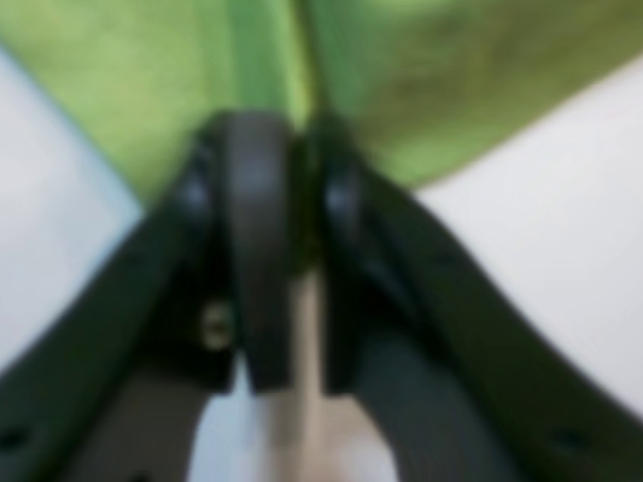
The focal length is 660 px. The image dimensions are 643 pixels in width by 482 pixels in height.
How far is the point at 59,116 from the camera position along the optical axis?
0.109 meters

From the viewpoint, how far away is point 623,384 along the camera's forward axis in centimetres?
12.8

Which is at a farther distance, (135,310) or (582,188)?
(582,188)

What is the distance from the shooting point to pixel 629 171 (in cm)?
12.1

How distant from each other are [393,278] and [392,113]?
0.034 m

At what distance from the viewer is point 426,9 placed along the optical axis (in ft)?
0.325

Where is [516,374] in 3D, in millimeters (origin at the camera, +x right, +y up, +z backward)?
(19, -13, -66)

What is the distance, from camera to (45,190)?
0.111 metres

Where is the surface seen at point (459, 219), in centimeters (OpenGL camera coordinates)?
(2.4, 0.4, -11.9)

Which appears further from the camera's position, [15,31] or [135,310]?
[15,31]

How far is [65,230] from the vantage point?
113mm

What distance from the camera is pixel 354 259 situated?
0.294 ft

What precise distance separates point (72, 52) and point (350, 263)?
0.195 feet

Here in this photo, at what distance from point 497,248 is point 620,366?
0.033 meters

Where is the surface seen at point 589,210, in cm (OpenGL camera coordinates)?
(4.8, 0.6, -12.2)

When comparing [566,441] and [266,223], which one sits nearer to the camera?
[566,441]

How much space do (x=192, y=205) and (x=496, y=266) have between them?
0.190ft

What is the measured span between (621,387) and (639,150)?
0.044 metres

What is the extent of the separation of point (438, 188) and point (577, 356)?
42mm

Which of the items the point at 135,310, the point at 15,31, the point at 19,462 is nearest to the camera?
the point at 19,462

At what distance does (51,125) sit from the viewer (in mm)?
110

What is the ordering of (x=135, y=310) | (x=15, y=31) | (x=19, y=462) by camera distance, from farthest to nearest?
(x=15, y=31) > (x=135, y=310) > (x=19, y=462)

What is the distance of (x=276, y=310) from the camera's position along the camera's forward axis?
96 mm
